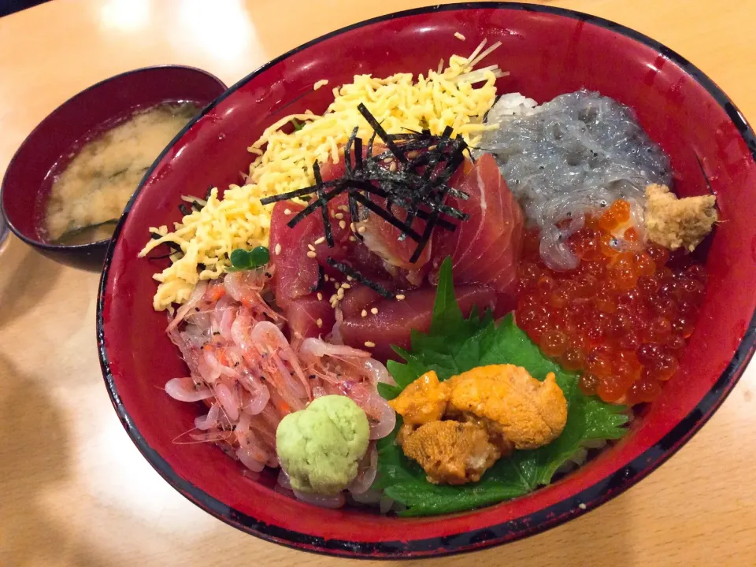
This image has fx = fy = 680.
camera to the tiny pink shrimp at (279, 361) distance pls
A. 505 millimeters
B. 321 millimeters
C. 204 millimeters
Answer: C.
distance the tiny pink shrimp at (279, 361) and the tuna sashimi slice at (407, 318)
A. 40 millimeters
B. 22 millimeters
Answer: A.
Width of the shiso leaf greater than 90 millimeters?
A. Yes
B. No
Answer: B.
From this vantage point, how far off is the tuna sashimi slice at (407, 318)?
A. 202 millimeters
B. 121 millimeters
Answer: A.
